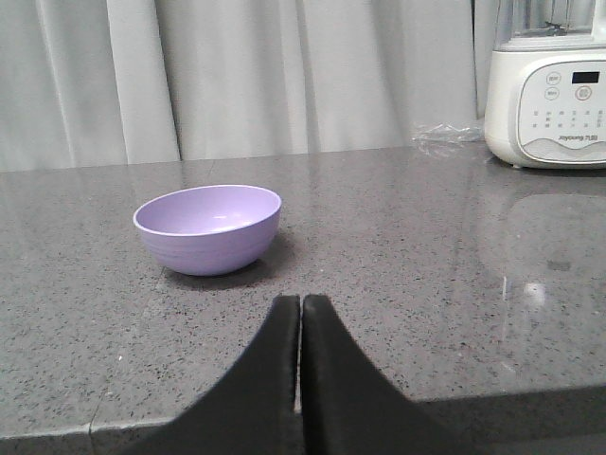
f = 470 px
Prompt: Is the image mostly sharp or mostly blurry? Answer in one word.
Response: Sharp

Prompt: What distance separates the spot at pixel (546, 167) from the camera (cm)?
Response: 65.7 centimetres

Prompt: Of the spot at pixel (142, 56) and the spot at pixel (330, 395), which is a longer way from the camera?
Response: the spot at pixel (142, 56)

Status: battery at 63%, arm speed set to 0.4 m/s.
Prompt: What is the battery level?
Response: 63%

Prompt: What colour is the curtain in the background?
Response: The curtain is a pale grey or white.

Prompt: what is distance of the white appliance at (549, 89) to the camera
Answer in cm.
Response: 61.0 centimetres

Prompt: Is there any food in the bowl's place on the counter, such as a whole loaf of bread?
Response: No, there's no bread

